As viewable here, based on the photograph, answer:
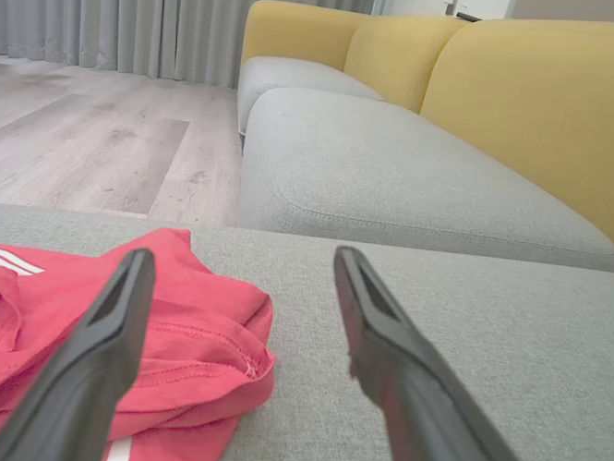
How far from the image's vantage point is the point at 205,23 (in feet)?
10.805

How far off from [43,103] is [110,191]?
1153 millimetres

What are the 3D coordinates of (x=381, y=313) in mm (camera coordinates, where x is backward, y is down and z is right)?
(-94, 17, 15)

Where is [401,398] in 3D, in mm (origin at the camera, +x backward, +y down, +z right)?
(-83, 30, 16)

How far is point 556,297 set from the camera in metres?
0.420

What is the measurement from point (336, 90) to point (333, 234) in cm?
127.9

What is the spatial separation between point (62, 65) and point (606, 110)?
338.2cm

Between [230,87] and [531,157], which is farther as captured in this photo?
[230,87]

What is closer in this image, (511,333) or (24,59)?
(511,333)

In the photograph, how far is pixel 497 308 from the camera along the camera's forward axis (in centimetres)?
37.5

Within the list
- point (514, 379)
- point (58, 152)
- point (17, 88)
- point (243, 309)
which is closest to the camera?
point (243, 309)

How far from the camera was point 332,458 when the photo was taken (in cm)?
21.3

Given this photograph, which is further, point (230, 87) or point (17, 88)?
point (230, 87)

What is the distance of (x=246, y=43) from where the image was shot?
2.740m

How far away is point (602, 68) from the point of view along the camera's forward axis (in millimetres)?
927

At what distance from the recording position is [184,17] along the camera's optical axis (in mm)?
3248

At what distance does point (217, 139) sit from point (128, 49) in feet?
5.853

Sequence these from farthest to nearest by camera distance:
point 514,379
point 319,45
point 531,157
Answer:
point 319,45, point 531,157, point 514,379

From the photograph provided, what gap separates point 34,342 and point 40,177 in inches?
51.55

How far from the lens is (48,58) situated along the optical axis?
317.4 cm

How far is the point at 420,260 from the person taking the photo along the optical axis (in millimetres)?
442

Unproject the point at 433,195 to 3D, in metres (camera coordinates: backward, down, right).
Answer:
(-0.715, -0.053, 0.188)

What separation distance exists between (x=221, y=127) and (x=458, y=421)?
233.0 cm
